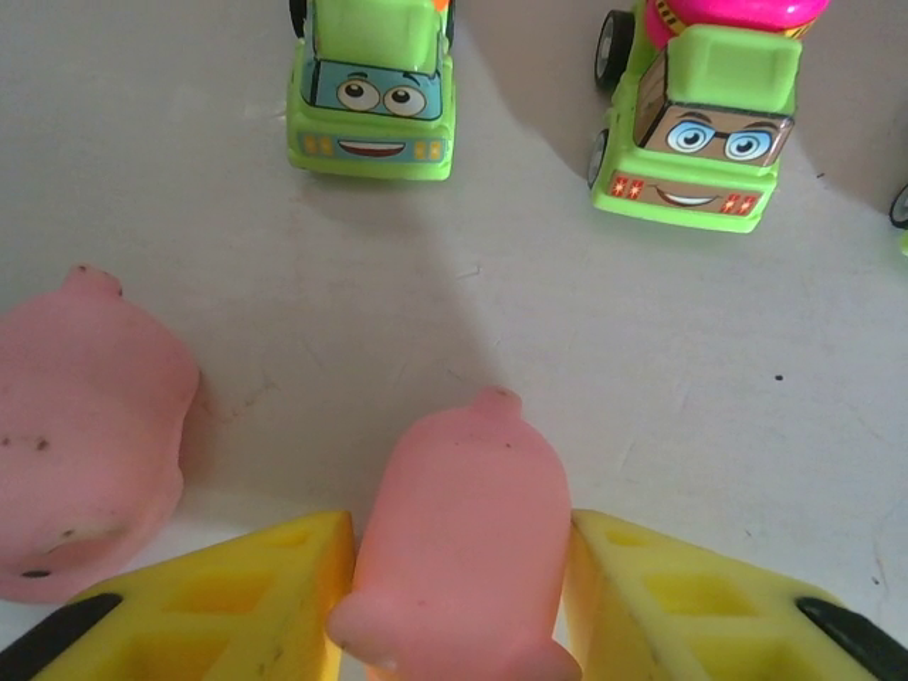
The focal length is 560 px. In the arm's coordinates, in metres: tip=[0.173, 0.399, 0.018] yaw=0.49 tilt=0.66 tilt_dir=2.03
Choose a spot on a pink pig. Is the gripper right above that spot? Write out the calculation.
Pink pig: at (456, 596)
Going straight down, the gripper lands at: (459, 539)
Error right in the picture ≈ -0.001 m
Error up in the picture ≈ -0.004 m
Picture right, in the arm's axes = (cos(yaw), sin(yaw)) = (cos(0.49), sin(0.49)) = (0.882, 0.471)
Picture up, in the arm's axes = (-sin(yaw), cos(yaw)) = (-0.471, 0.882)
Move = error right * picture right + error up * picture up = -0.001 * (0.882, 0.471) + (-0.004) * (-0.471, 0.882) = (0.001, -0.004) m
Goal = tip + move = (0.173, 0.399) + (0.001, -0.004) = (0.174, 0.395) m
Distance to move = sqrt(0.001^2 + (-0.004)^2) = 0.004 m
Lined up (within 0.02 m)? 0.004 < 0.02, so yes
